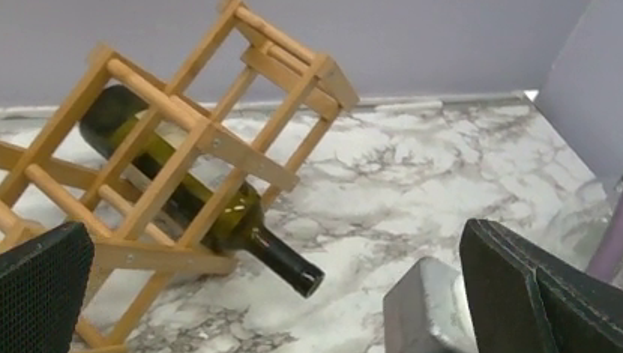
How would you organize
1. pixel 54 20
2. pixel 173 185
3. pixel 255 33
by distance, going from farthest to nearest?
pixel 54 20 → pixel 255 33 → pixel 173 185

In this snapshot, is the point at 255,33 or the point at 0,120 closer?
the point at 255,33

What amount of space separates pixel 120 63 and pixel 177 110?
6.6cm

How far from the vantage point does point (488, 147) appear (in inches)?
37.65

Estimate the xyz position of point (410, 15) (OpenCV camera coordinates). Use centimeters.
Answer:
(13.6, -22.1, 88.9)

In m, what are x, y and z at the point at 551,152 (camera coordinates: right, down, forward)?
(0.365, -0.037, 0.990)

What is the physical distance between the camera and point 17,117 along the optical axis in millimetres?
757

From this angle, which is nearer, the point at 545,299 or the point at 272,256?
the point at 545,299

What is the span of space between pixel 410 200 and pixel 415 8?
0.266 m

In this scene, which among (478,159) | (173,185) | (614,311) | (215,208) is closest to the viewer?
(614,311)

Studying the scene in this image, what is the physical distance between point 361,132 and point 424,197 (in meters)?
0.132

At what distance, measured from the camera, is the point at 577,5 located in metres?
0.998

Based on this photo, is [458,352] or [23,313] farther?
[458,352]

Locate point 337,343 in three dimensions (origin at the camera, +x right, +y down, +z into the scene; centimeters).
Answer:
(2.5, 16.5, 65.3)

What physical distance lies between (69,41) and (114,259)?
0.377 meters

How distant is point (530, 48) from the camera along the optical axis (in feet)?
3.391

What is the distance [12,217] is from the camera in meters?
0.375

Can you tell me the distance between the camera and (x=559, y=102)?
1085mm

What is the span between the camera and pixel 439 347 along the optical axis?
0.618ft

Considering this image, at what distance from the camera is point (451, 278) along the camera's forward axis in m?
0.206

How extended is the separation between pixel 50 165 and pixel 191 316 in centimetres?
20.0

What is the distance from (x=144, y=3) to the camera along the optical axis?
73.1 centimetres

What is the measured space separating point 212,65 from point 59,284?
2.374ft
